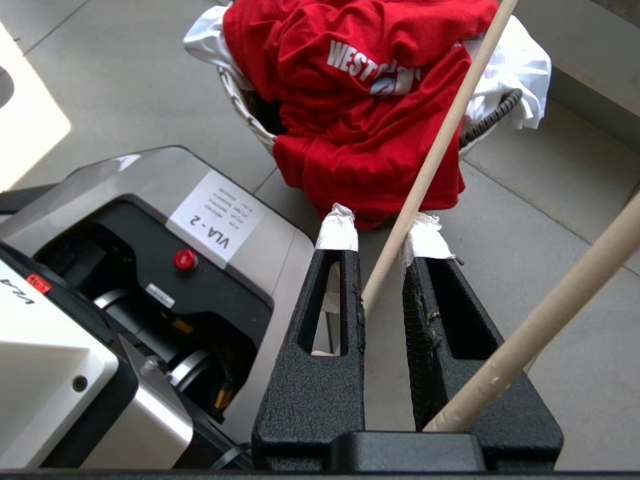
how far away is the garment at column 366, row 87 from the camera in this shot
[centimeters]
47.7 cm

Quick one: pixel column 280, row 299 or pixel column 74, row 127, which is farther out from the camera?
pixel column 74, row 127

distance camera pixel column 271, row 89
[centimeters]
53.2 cm

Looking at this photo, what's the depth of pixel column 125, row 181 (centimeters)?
59.3 cm

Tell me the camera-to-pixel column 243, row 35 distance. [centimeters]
52.7 cm

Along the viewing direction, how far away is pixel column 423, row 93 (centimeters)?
46.3 cm

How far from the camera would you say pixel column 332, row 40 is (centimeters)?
47.1 cm

